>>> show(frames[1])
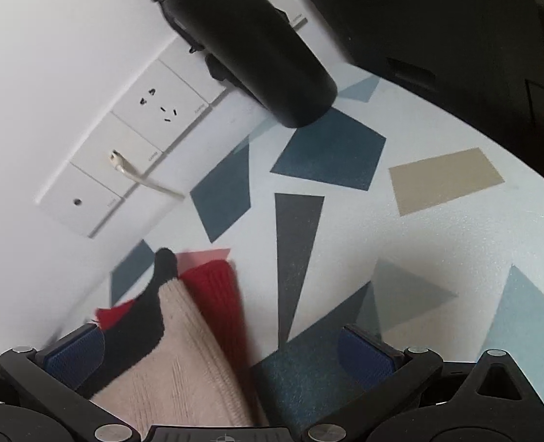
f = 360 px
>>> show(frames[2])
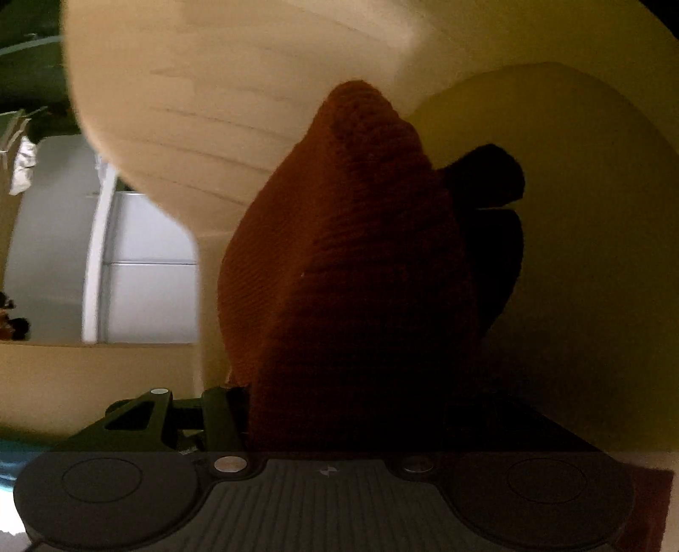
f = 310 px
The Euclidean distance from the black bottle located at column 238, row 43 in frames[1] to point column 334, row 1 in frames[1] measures 112 millimetres.
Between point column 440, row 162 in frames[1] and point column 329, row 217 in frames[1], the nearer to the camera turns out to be point column 440, row 162 in frames[1].
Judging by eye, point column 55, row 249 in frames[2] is 1085 millimetres from the camera.
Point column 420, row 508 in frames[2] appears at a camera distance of 44 millimetres.
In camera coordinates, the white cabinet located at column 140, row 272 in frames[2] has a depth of 868 millimetres.
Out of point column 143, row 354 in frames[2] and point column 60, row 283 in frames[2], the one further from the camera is point column 60, row 283 in frames[2].
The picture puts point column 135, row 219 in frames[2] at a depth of 900 millimetres.
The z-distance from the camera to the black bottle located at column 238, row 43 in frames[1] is 316 millimetres.
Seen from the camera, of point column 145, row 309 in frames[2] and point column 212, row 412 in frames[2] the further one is point column 145, row 309 in frames[2].
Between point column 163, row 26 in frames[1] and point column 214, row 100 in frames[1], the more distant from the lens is point column 214, row 100 in frames[1].
